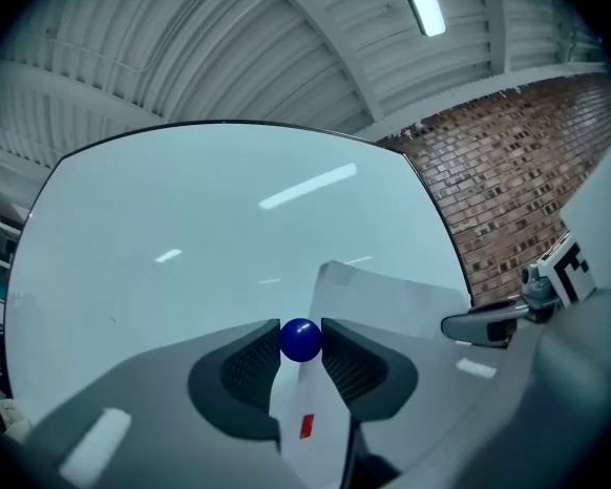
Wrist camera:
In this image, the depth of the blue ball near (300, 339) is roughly 9 centimetres.
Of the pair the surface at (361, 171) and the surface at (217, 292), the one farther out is the surface at (361, 171).
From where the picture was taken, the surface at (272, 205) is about 23 centimetres away.
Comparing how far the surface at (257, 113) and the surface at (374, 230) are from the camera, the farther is the surface at (257, 113).
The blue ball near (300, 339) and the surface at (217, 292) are 12 centimetres apart.
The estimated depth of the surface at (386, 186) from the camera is 34 centimetres.
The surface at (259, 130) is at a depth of 31 centimetres.
